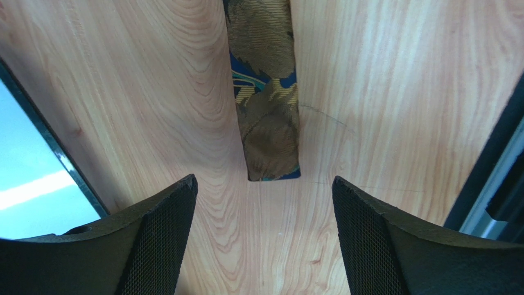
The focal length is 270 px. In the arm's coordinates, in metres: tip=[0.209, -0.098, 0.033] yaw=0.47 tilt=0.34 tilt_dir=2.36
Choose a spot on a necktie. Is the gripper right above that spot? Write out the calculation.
Necktie: pixel (257, 17)
Where the gripper would land: (266, 174)
Offset right in the image ≈ -0.005 m
Offset up in the image ≈ 0.083 m
Image right, in the arm's axes = (cos(yaw), sin(yaw)) = (cos(0.47), sin(0.47)) = (0.892, 0.453)
Image up, in the arm's axes = (-sin(yaw), cos(yaw)) = (-0.453, 0.892)
Move = offset right · image right + offset up · image up = -0.005 · (0.892, 0.453) + 0.083 · (-0.453, 0.892) = (-0.042, 0.072) m
New position = tip + move = (0.209, -0.098) + (-0.042, 0.072) = (0.167, -0.026) m
Distance to move = √((-0.042)² + 0.072²) = 0.083 m
Lined up (within 0.02 m)? 0.083 ≥ 0.02, so no
